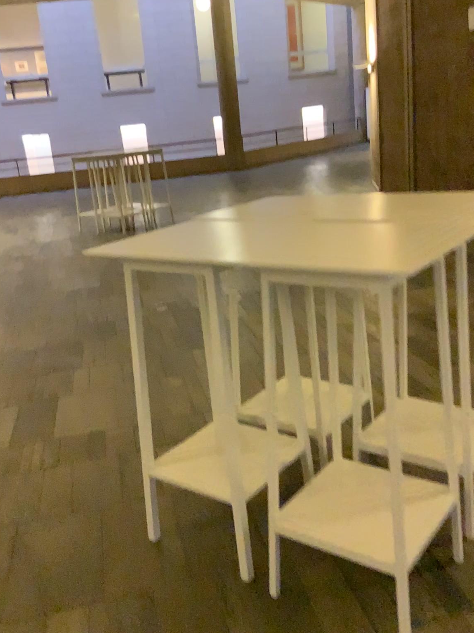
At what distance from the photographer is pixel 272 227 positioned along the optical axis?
2313mm

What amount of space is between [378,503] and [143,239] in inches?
47.6

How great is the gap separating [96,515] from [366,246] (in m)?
1.68

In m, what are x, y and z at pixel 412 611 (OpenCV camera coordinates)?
(0.56, 0.94, 2.10)

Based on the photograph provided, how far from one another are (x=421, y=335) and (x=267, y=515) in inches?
99.5

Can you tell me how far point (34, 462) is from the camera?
331 centimetres

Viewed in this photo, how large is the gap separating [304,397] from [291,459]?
0.26 meters

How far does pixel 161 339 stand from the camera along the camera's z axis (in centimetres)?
486

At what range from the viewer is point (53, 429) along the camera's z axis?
3660 millimetres

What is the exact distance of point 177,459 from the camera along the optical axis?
2.57 meters

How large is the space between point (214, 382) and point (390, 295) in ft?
3.41

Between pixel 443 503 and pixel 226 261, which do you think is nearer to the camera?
pixel 226 261

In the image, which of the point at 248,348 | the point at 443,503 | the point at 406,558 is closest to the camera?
the point at 406,558

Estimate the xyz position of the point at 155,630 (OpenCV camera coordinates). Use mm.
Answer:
(-263, 1011, 2139)

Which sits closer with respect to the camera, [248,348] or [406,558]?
[406,558]

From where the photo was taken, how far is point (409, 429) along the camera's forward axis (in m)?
2.66

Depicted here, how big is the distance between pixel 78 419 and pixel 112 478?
740 mm

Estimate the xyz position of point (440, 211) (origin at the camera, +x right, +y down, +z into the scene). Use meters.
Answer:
(0.71, -0.36, 2.28)

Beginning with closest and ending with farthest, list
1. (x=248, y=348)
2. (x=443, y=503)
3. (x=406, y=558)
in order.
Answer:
1. (x=406, y=558)
2. (x=443, y=503)
3. (x=248, y=348)

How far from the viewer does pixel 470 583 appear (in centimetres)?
220

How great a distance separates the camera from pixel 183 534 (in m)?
2.63

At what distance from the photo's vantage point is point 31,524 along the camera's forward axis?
9.16ft
